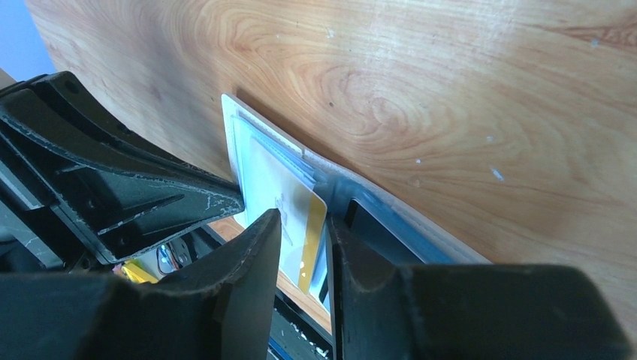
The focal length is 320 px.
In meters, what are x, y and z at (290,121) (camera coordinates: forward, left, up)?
(0.147, 0.011, 0.026)

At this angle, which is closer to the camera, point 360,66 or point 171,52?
point 360,66

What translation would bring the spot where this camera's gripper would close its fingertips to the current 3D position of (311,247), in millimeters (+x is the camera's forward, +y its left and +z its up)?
(15, -4, -18)

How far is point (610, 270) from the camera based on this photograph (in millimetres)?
83

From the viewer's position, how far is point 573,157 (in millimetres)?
78

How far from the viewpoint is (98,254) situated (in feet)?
0.604

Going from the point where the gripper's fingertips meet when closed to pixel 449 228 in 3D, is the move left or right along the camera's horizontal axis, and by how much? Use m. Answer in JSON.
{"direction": "right", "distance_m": 0.053}

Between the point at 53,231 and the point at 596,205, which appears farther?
the point at 53,231

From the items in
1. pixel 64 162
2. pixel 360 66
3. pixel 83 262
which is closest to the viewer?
pixel 360 66

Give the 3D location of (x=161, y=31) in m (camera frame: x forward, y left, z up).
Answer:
(0.195, 0.093, 0.090)

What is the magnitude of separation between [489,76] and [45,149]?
0.188m

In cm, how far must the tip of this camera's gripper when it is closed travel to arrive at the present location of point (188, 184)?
7.3

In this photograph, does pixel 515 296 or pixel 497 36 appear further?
pixel 497 36

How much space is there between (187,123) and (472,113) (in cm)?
19.3

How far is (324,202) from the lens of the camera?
14.2cm

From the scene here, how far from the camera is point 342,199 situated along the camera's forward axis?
0.448ft

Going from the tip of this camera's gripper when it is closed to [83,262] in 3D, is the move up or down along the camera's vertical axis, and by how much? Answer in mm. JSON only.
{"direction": "down", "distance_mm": 30}

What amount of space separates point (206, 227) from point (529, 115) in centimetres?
30.0

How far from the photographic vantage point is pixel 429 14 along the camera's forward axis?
8.7cm

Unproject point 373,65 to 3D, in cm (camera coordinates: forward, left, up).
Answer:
(10.5, -1.9, 3.7)

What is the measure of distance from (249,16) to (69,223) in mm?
141

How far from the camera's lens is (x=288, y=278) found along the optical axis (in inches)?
7.90

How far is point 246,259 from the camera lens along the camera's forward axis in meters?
0.088

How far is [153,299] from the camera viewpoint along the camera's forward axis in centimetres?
4.2

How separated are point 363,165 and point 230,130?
8.0cm

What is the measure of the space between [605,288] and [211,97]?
0.188m

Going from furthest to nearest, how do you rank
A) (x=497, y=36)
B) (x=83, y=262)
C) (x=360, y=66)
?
(x=83, y=262)
(x=360, y=66)
(x=497, y=36)
